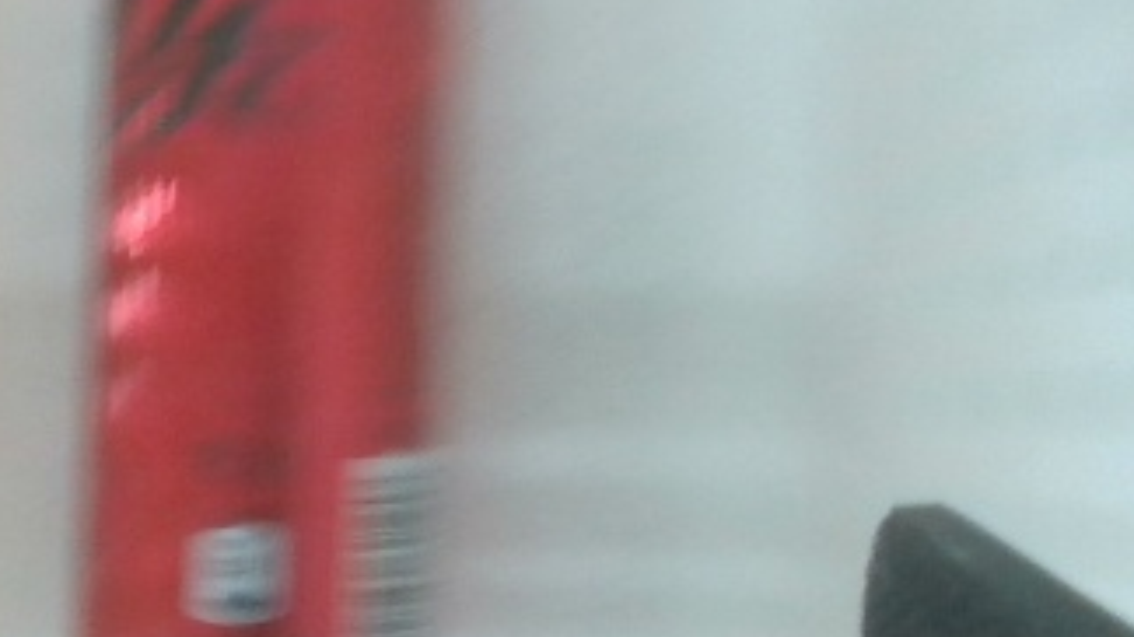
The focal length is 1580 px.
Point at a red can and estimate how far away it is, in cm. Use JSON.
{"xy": [264, 236], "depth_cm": 20.8}
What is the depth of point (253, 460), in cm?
20.6
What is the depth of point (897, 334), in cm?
27.0
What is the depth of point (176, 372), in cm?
21.0
